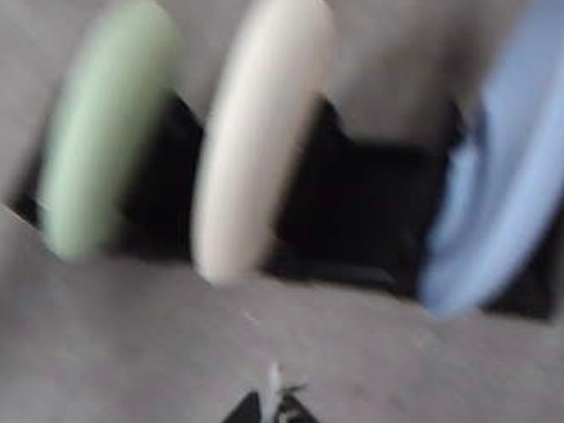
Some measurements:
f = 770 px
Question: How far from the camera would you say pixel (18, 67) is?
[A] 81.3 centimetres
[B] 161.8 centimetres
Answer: [A]

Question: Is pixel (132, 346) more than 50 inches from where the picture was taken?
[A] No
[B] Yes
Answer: [A]

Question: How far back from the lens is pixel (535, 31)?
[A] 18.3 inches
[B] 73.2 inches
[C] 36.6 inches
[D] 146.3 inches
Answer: [A]

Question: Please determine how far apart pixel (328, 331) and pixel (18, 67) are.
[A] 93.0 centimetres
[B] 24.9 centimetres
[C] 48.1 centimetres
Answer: [C]

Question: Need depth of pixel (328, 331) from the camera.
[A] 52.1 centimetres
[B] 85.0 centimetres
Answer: [A]

